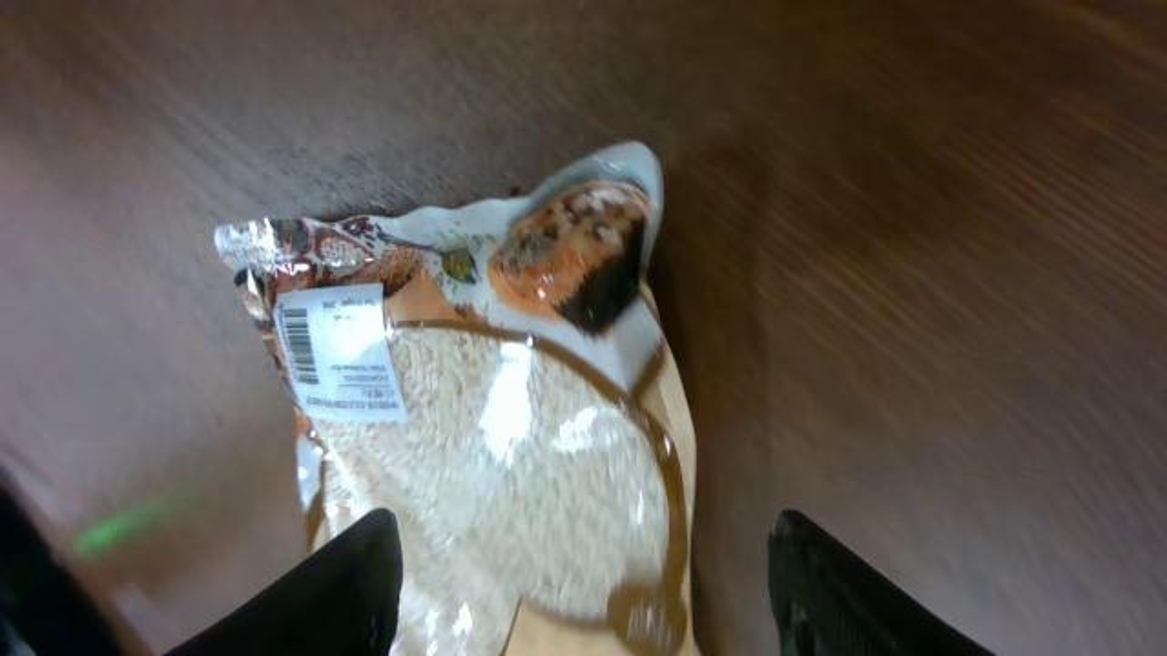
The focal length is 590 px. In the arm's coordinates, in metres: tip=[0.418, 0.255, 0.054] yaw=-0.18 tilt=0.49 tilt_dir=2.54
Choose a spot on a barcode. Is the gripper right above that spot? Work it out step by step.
Barcode: at (298, 339)
Spot straight below the gripper: (681, 419)
Error right in the image ~ -0.103 m
Error up in the image ~ 0.014 m
Image right, in the arm's axes = (cos(yaw), sin(yaw)) = (cos(-0.18), sin(-0.18)) = (0.984, -0.179)
Image up, in the arm's axes = (-sin(yaw), cos(yaw)) = (0.179, 0.984)
Move = error right * image right + error up * image up = -0.103 * (0.984, -0.179) + 0.014 * (0.179, 0.984) = (-0.099, 0.032) m
Target = tip + move = (0.418, 0.255) + (-0.099, 0.032) = (0.319, 0.287) m
Distance to move = sqrt((-0.099)**2 + 0.032**2) = 0.104 m
Lined up (within 0.02 m)? 0.104 >= 0.02, so no
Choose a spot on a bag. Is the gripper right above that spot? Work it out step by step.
Bag: at (456, 321)
Spot straight below the gripper: (681, 419)
Error right in the image ~ -0.044 m
Error up in the image ~ 0.025 m
Image right, in the arm's axes = (cos(yaw), sin(yaw)) = (cos(-0.18), sin(-0.18)) = (0.984, -0.179)
Image up, in the arm's axes = (-sin(yaw), cos(yaw)) = (0.179, 0.984)
Move = error right * image right + error up * image up = -0.044 * (0.984, -0.179) + 0.025 * (0.179, 0.984) = (-0.039, 0.032) m
Target = tip + move = (0.418, 0.255) + (-0.039, 0.032) = (0.379, 0.287) m
Distance to move = sqrt((-0.039)**2 + 0.032**2) = 0.050 m
Lined up (within 0.02 m)? 0.050 >= 0.02, so no
